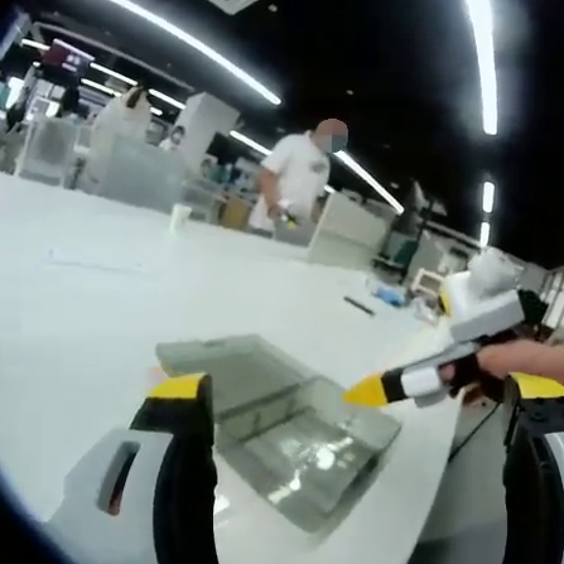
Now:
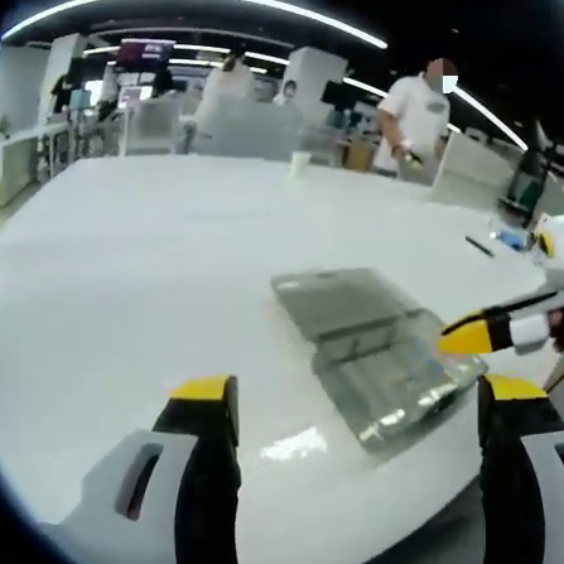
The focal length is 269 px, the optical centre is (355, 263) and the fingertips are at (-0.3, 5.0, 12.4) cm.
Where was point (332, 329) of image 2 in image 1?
[232, 406]
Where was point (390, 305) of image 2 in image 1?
[285, 375]
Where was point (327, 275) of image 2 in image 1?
[214, 344]
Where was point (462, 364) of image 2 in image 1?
[373, 426]
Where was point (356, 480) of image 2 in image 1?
[301, 559]
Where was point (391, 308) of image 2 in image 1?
[287, 377]
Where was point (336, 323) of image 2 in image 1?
[234, 398]
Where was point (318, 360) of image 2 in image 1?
[221, 439]
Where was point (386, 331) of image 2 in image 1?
[285, 402]
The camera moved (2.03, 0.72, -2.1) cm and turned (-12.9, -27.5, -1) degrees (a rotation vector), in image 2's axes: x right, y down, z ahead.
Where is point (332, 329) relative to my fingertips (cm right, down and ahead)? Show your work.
Same point in image 1: (232, 406)
Lens distortion: too large to triangulate
Estimated depth ≈ 25.9 cm
Right of the camera ≈ -2.3 cm
Down from the camera ≈ 6.5 cm
Offset = (right, down, depth) - fingertips = (-2.3, 6.5, 25.9) - (-0.3, 5.0, 12.4) = (-2.0, 1.5, 13.5) cm
Between the fingers? no
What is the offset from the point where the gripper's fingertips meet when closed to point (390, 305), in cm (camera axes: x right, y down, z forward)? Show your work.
Same point in image 1: (285, 375)
Lens distortion: too large to triangulate
Estimated depth ≈ 36.9 cm
Right of the camera = (x - centre x) × depth / focal length = (390 - 355) × 36.9 / 269 = 4.8 cm
Down from the camera = (y - centre y) × depth / focal length = (305 - 263) × 36.9 / 269 = 5.8 cm
Offset = (right, down, depth) - fingertips = (4.8, 5.8, 36.9) - (-0.3, 5.0, 12.4) = (5.1, 0.8, 24.5) cm
Between the fingers? no
